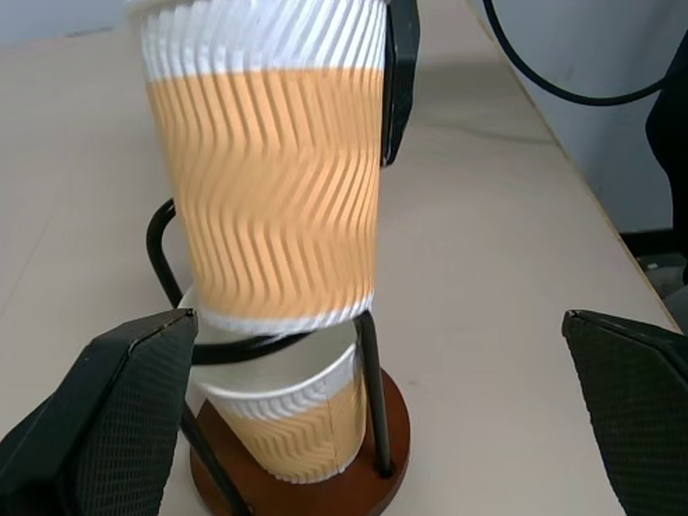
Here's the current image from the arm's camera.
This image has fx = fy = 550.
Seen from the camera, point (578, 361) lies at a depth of 101 millimeters.
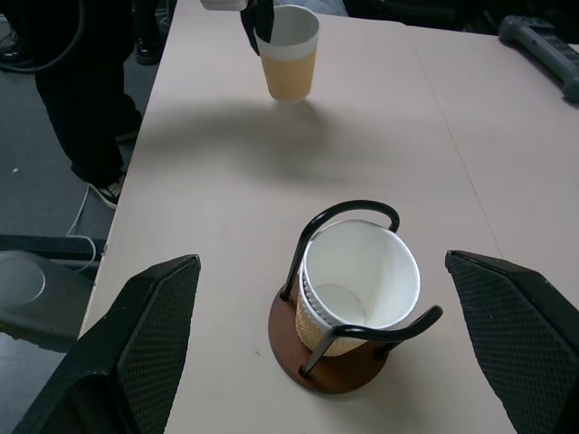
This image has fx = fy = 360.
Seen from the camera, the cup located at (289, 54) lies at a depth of 388 millimeters.
